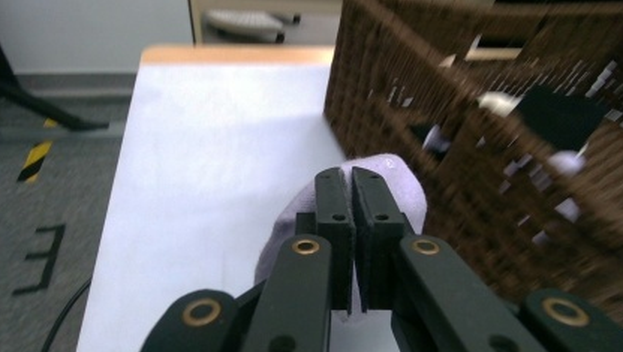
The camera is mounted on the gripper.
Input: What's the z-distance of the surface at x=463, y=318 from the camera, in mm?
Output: 52 mm
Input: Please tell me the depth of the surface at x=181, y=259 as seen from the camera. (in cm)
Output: 20.8 cm
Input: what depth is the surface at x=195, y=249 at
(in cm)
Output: 21.5 cm
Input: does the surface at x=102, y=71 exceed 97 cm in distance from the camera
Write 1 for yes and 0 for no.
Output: 1
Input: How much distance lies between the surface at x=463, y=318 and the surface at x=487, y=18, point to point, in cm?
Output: 35.4 cm
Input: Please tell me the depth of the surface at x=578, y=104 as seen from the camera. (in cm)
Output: 33.3 cm
